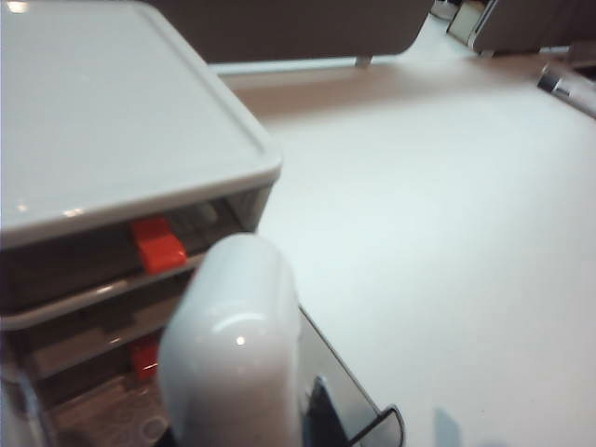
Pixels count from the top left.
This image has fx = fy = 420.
1. From the camera's point of view, how much farther is pixel <24, 302> than the earphone case seen at <232, 345>? (in metres) A rough figure will do.
Roughly 0.10 meters.
2. Looking at this photo, what's the depth of pixel <285, 70>? (in metres) A rough figure will do.
Roughly 0.61 meters.
3. Is pixel <412, 251> in front of pixel <101, 239>, as seen from the camera? Reply YES or NO.
NO.
